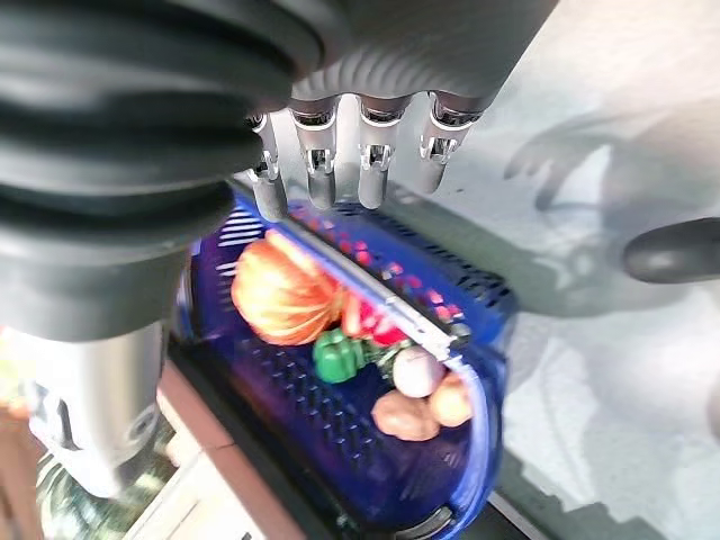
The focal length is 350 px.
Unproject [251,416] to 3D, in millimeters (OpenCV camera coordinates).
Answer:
(-125, 177, 496)

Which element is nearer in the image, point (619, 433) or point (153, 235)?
point (153, 235)

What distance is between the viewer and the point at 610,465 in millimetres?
596

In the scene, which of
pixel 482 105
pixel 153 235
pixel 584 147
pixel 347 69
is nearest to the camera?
pixel 153 235

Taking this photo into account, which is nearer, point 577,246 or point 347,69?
point 347,69

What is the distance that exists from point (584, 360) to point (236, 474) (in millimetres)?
537

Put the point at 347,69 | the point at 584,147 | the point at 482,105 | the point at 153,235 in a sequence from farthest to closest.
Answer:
the point at 584,147
the point at 482,105
the point at 347,69
the point at 153,235

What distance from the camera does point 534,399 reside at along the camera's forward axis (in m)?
0.631

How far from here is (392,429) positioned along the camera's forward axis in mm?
511

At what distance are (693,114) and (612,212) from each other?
0.136 metres

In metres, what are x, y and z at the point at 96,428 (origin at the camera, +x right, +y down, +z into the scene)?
(-0.042, 0.024, 0.063)

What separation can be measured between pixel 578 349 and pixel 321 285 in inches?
16.57

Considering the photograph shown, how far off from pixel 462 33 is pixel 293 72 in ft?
0.122

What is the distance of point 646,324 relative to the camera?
517 millimetres

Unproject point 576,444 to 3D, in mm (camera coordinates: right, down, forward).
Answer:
(397, 266, 615)

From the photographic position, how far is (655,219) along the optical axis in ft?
1.573

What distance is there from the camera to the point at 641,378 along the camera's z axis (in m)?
0.539

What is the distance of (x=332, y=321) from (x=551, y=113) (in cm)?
43.6

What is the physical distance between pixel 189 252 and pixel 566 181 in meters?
0.591

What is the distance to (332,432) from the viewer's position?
516 millimetres

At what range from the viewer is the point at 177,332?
576 mm

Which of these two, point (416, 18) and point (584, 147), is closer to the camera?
point (416, 18)

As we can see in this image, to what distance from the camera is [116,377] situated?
6.1 centimetres
